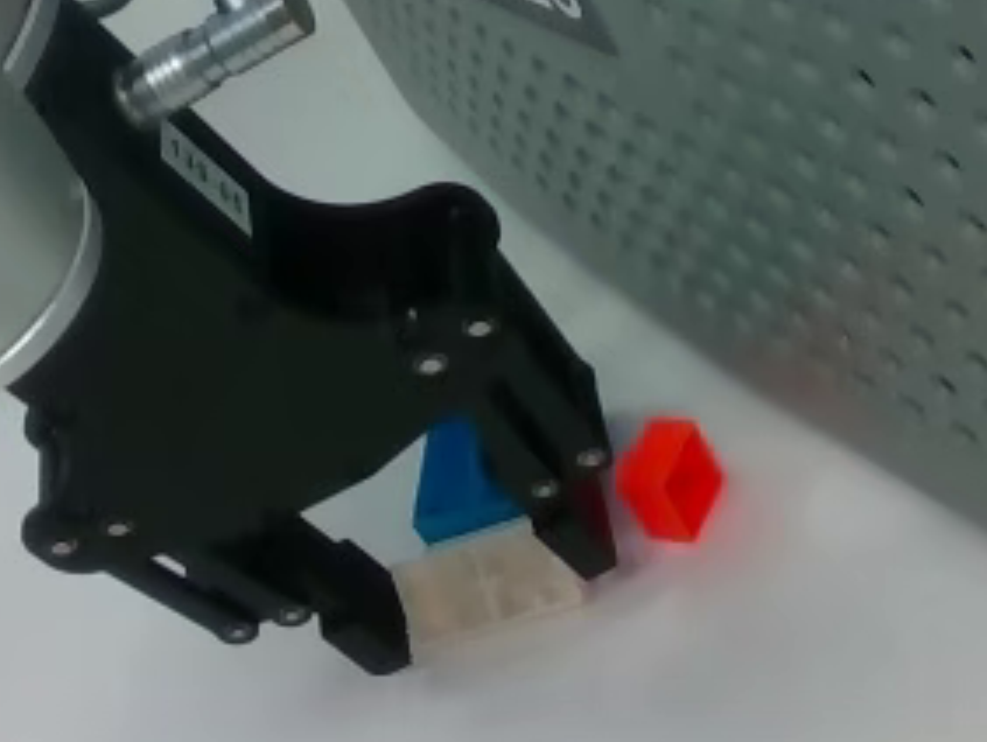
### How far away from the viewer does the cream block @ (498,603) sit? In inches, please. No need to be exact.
15 in.

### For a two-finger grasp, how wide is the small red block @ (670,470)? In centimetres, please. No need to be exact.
2 cm.

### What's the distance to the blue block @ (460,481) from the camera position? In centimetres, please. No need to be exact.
39 cm.

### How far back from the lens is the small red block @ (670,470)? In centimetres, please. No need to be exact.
36 cm.

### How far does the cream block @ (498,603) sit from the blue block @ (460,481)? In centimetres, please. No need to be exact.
3 cm.

